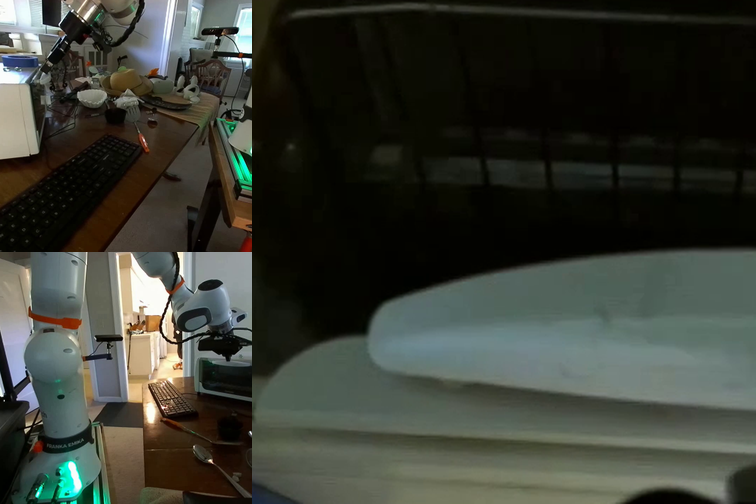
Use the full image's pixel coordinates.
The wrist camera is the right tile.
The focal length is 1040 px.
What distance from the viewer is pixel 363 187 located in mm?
359

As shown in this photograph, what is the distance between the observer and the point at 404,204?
14.56 inches

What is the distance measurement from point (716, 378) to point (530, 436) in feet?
0.13

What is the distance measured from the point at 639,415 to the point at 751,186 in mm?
184

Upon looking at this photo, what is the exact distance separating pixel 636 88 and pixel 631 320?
16.1cm

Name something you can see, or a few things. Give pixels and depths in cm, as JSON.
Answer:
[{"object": "white curved handle", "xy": [644, 322], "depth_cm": 16.4}]

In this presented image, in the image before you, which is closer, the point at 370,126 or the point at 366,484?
the point at 366,484

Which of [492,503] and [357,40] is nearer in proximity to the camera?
[492,503]

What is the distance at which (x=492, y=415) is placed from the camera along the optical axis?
188 mm

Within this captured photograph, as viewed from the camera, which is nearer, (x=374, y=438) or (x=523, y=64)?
(x=374, y=438)

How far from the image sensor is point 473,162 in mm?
352

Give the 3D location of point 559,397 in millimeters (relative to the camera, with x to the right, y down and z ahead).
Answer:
(10, 26, 186)

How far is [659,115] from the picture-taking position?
32.4cm

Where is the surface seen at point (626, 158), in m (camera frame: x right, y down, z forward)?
(0.041, -0.031, 0.344)

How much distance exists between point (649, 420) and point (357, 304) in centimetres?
19.1

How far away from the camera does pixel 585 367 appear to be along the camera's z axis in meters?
0.17

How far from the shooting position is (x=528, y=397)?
7.38 inches

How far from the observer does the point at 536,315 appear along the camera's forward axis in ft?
0.56
